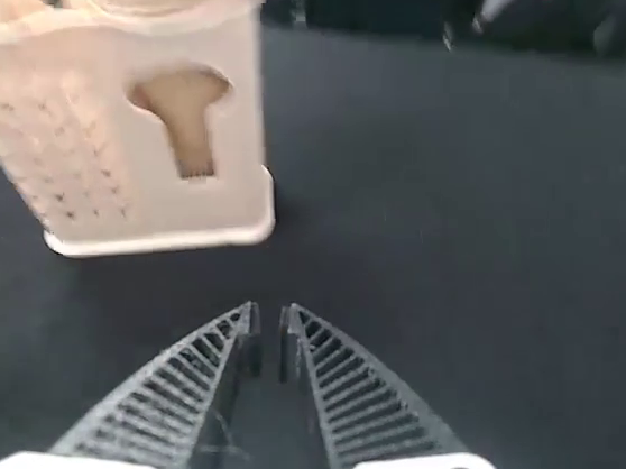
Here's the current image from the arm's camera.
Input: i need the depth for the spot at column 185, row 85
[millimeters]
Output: 233 millimeters
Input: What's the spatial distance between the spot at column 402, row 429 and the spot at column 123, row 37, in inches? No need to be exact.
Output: 7 inches
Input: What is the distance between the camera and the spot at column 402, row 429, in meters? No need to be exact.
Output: 0.09 meters
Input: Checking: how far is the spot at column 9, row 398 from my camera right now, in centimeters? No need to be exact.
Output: 26 centimeters
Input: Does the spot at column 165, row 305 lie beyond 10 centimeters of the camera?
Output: Yep
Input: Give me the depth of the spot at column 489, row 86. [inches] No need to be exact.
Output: 15 inches
